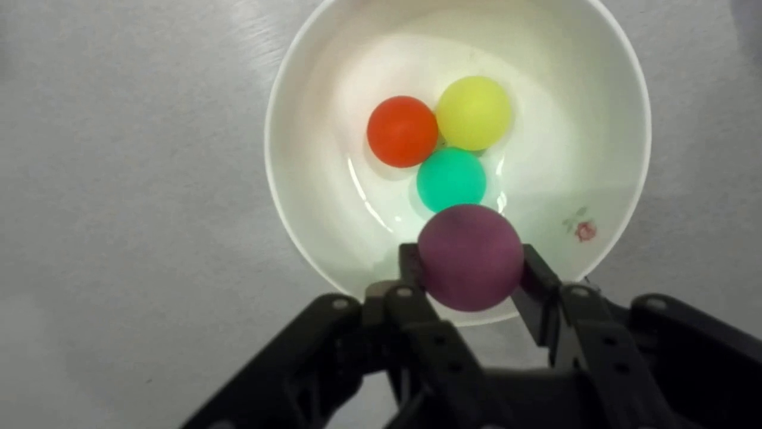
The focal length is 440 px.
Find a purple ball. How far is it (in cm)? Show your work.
Position in the image: (470, 258)
Edges: (463, 205), (480, 311)
Apparent size = sqrt((480 - 463)^2 + (311 - 205)^2) = 107 px
Real size ≈ 4.0 cm
Depth = focal length * real size / apparent size = 440 * 4.0 / 107 = 16.4 cm
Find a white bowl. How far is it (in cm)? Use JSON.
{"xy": [566, 119], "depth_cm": 24.0}
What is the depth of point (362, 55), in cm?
23.6
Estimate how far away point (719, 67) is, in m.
0.250
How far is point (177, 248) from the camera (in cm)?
31.6
